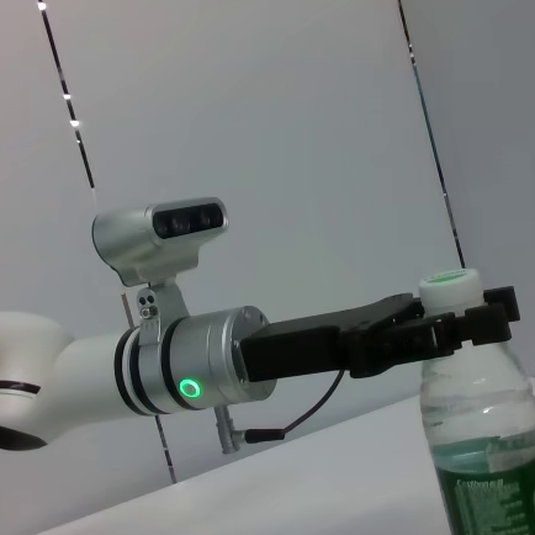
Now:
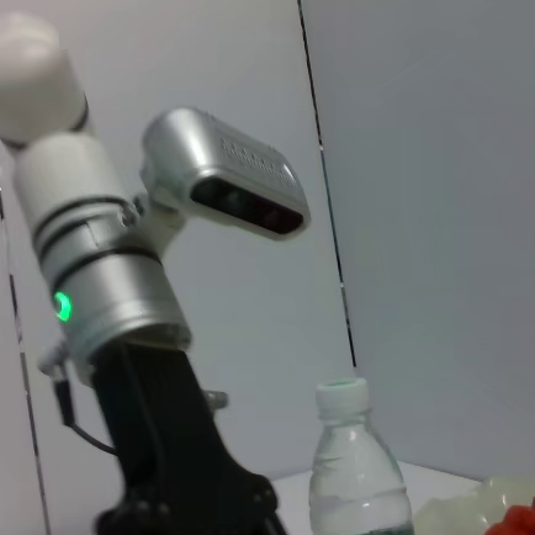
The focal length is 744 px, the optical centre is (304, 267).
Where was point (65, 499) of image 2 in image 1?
[184, 437]
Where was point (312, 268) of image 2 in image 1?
[410, 179]
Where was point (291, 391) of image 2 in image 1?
hidden
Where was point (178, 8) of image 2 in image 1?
out of view
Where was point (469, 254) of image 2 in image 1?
out of view
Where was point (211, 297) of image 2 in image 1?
[306, 222]
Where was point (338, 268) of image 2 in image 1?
[439, 176]
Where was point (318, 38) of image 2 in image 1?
out of view
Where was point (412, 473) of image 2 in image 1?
out of view
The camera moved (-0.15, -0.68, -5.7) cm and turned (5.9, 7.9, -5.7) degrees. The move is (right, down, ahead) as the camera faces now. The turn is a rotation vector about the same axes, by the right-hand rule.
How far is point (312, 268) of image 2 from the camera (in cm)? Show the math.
In image 1: (410, 179)
Lens distortion: small
Corrected for the turn = (410, 179) rotated by (-5.9, -7.9, 5.7) degrees = (311, 262)
Disparity in y = 262 - 268 = -6 px, too small to triangulate
Estimated depth ≈ 98.2 cm
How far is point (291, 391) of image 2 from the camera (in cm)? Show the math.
In image 1: hidden, so can't triangulate
Estimated depth ≈ 95.8 cm
